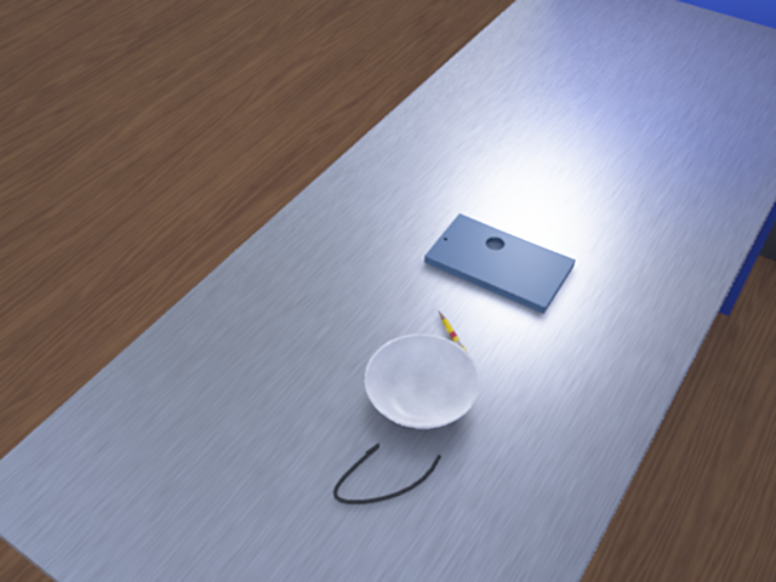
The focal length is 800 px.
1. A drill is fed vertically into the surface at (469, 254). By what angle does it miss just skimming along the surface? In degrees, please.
90
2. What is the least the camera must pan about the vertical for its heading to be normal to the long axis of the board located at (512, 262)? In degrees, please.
31
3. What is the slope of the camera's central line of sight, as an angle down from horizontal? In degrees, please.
48
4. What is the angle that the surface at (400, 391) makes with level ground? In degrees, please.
1
